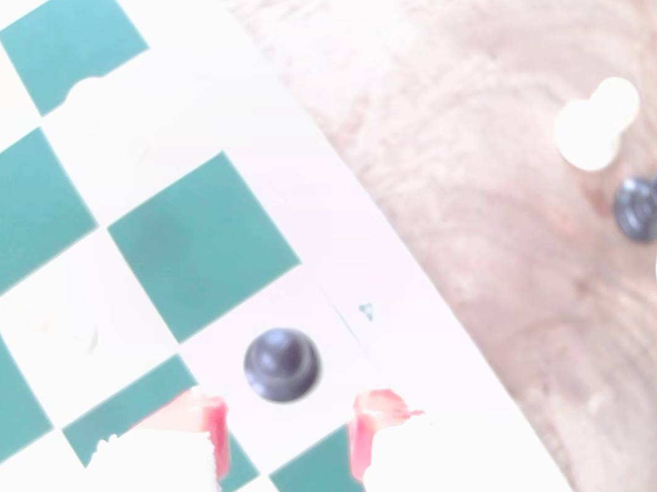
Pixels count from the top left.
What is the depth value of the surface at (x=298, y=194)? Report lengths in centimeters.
19.5 cm
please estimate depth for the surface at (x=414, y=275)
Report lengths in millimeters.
191 mm
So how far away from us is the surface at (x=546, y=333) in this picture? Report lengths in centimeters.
18.9 cm
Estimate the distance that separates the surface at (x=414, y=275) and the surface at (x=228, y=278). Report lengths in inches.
1.8 in
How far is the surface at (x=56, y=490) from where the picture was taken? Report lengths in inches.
6.8 in
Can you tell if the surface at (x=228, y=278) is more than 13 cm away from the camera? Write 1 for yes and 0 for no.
1
